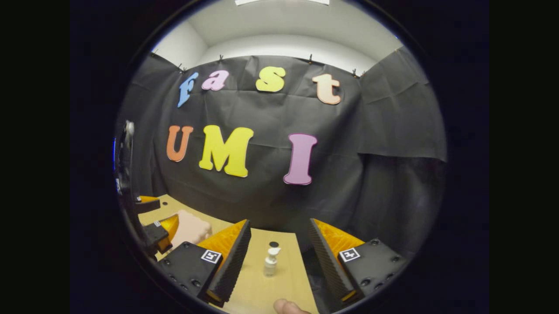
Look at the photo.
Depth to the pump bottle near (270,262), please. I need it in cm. 40.7 centimetres
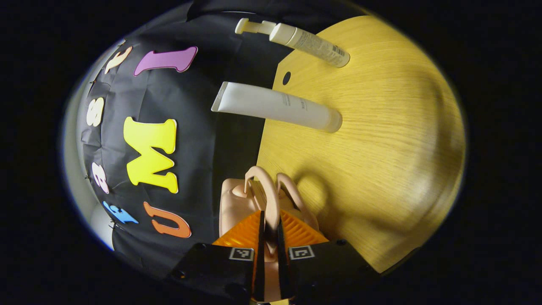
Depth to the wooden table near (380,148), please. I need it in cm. 12.7 centimetres
